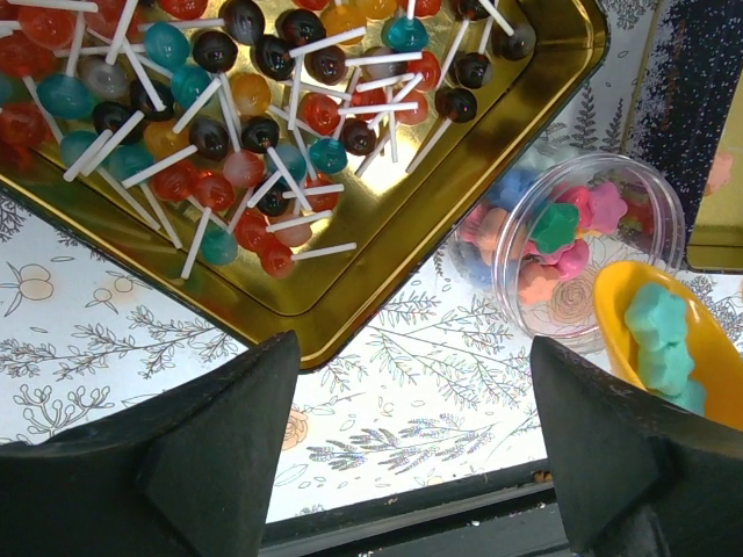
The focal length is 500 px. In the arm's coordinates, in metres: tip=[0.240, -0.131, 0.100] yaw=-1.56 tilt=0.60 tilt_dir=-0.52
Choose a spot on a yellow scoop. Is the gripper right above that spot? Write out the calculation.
Yellow scoop: at (726, 400)
Spot straight below the gripper: (372, 291)
Error right in the picture ≈ 0.116 m
Error up in the picture ≈ -0.034 m
Picture right, in the arm's axes = (cos(yaw), sin(yaw)) = (cos(-1.56), sin(-1.56)) = (0.011, -1.000)
Picture up, in the arm's axes = (-sin(yaw), cos(yaw)) = (1.000, 0.011)
Move = error right · picture right + error up · picture up = 0.116 · (0.011, -1.000) + (-0.034) · (1.000, 0.011) = (-0.033, -0.116) m
Goal = tip + move = (0.240, -0.131) + (-0.033, -0.116) = (0.207, -0.247) m
Length of the move = √((-0.033)² + (-0.116)²) = 0.121 m
Lined up (within 0.02 m)? 0.121 ≥ 0.02, so no
